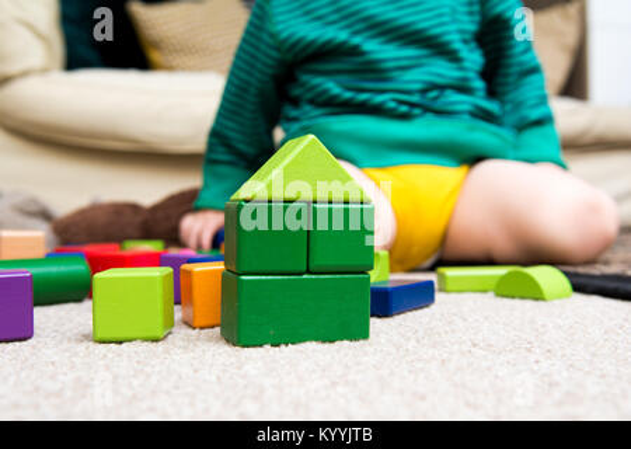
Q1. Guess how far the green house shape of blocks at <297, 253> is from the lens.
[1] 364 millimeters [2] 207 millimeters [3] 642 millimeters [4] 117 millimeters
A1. [1]

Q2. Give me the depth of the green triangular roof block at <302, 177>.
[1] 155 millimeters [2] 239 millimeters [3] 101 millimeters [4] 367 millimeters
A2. [4]

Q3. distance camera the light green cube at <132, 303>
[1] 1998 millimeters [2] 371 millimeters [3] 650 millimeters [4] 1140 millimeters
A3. [2]

